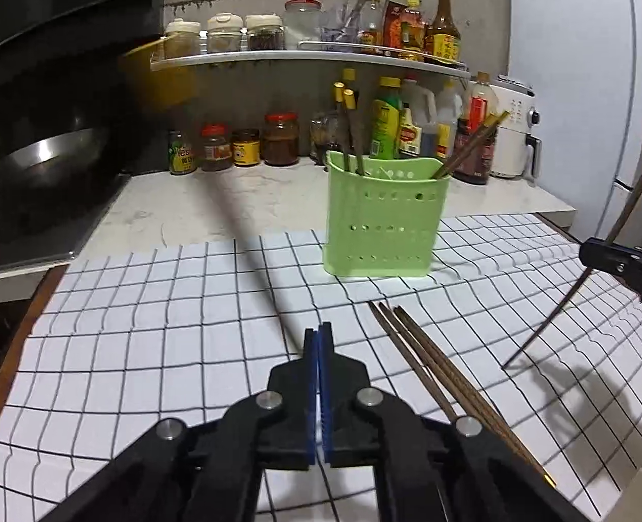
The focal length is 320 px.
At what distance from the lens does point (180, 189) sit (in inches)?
24.99

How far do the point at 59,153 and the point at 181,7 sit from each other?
474 millimetres

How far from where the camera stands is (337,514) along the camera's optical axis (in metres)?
0.158

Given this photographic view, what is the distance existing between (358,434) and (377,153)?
832mm

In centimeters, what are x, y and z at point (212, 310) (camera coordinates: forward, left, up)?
(31.7, 11.5, -5.2)

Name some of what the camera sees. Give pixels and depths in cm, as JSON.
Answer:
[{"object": "green perforated utensil holder", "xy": [383, 219], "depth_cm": 34.5}, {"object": "checked cloth", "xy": [135, 326], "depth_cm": 28.6}, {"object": "chopstick", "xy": [253, 254], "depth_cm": 41.5}]

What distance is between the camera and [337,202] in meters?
0.337

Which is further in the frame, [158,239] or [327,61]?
[327,61]

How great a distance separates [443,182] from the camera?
0.325 metres

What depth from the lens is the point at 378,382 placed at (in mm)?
256

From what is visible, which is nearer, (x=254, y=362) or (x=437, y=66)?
(x=254, y=362)

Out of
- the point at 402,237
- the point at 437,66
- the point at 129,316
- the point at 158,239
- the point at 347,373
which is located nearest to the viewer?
the point at 347,373

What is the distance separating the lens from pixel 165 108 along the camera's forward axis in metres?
0.655

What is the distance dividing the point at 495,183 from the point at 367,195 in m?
0.639

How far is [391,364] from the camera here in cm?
27.3

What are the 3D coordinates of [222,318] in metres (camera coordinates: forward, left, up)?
(0.308, 0.101, -0.059)

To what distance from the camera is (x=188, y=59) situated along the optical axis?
511 millimetres

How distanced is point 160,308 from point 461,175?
742 mm
